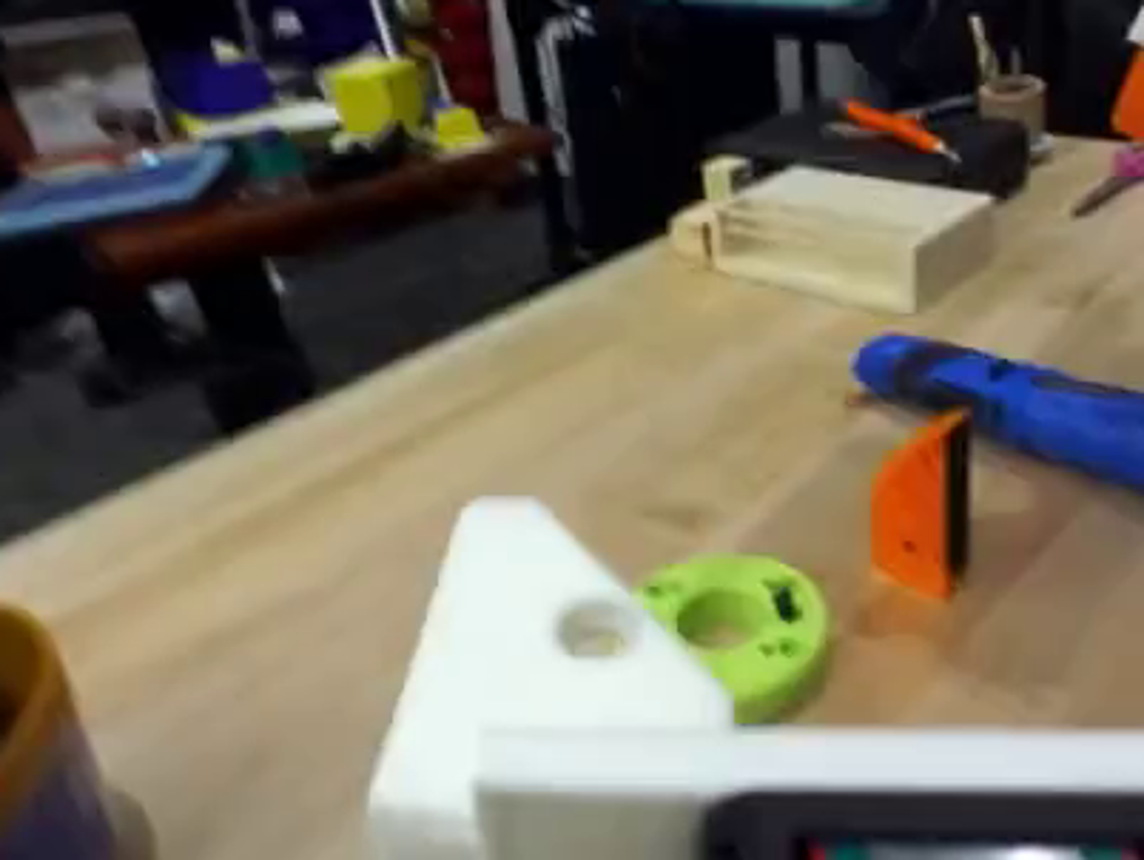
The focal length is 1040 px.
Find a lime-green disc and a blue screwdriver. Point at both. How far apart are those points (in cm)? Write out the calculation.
Lime-green disc: at (744, 607), depth ≈ 44.0 cm
Blue screwdriver: at (1111, 431), depth ≈ 49.3 cm
Difference in the image plane ≈ 18.9 cm
Depth difference = 49.3 - 44.0 = 5.3 cm
Straight-line distance = √(difference in the image plane² + depth difference²) = √(18.9² + 5.3²) = 19.6 cm
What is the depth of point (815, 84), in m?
2.809
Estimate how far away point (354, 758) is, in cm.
40.1
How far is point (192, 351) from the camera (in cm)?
279.4
